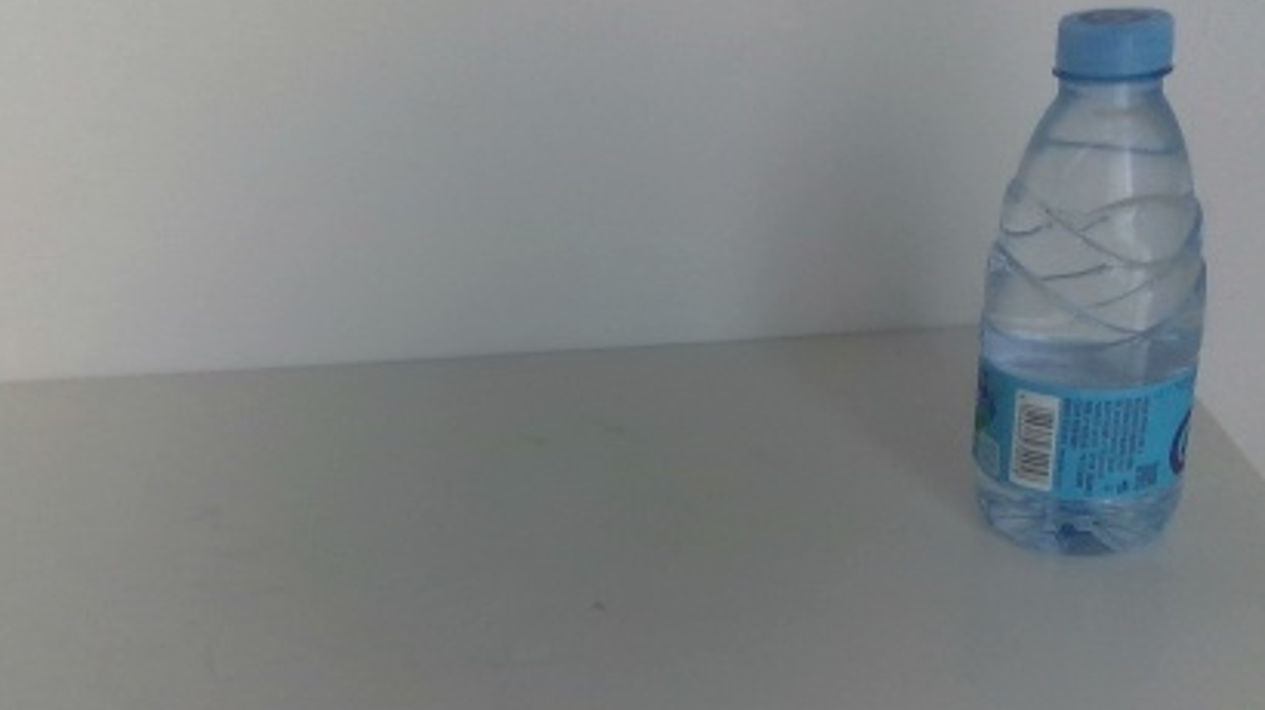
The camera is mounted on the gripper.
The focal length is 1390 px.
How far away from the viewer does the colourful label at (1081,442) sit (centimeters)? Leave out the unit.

42.0

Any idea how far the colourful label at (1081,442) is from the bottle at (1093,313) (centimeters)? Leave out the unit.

3.9

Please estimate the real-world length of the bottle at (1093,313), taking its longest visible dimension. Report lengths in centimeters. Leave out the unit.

16.5

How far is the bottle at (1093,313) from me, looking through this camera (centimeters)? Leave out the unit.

40.8

